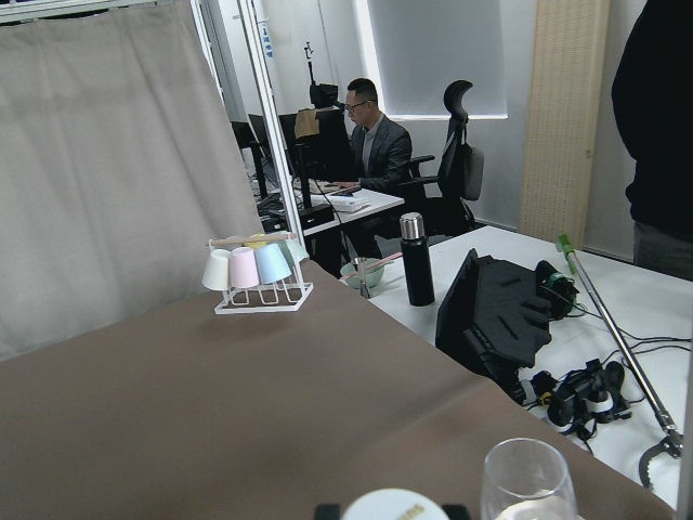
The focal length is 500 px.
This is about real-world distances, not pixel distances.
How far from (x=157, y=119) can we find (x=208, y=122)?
0.179 meters

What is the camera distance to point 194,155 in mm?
1891

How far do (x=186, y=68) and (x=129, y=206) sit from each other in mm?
544

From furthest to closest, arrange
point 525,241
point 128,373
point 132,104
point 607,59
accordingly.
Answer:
point 607,59 > point 132,104 > point 525,241 > point 128,373

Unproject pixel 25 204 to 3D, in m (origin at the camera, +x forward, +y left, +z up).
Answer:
(1.701, 1.098, 0.185)

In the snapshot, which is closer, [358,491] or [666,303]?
[358,491]

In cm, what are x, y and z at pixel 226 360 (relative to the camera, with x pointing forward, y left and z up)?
(105.1, 25.4, -21.4)

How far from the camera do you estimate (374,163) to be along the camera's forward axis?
2997 mm

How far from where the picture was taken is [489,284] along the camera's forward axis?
99.1 cm

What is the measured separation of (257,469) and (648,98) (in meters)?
1.185

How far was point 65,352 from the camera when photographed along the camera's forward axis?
1.234 m

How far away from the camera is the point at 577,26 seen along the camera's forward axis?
243.1 cm

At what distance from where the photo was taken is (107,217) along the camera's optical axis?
1826 millimetres

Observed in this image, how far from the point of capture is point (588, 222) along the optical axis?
283.9 centimetres

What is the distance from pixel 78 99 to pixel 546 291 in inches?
63.43

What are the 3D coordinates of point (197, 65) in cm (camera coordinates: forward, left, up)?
(182.1, 54.7, 70.2)

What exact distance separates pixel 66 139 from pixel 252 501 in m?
1.526

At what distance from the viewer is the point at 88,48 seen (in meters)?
1.684

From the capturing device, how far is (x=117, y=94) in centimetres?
175.3

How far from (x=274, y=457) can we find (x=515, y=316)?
0.507 meters

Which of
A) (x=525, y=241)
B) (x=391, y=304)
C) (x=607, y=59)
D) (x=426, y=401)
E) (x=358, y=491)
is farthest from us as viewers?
(x=607, y=59)

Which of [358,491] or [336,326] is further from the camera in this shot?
[336,326]

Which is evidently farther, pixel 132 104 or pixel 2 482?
pixel 132 104
